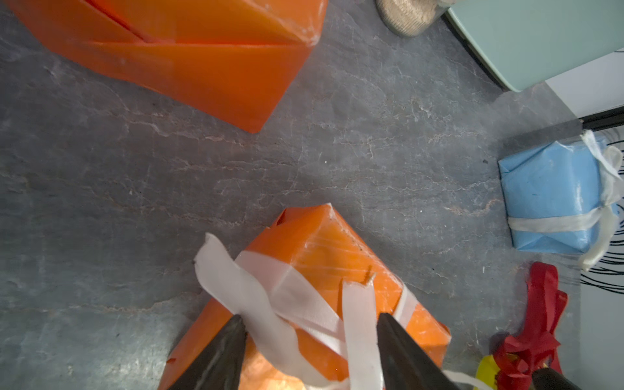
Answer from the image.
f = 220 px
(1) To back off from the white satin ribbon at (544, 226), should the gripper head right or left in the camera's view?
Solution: left
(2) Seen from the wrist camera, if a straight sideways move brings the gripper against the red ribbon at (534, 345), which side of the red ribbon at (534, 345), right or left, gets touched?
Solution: left
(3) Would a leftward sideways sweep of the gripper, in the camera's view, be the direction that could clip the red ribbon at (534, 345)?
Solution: no
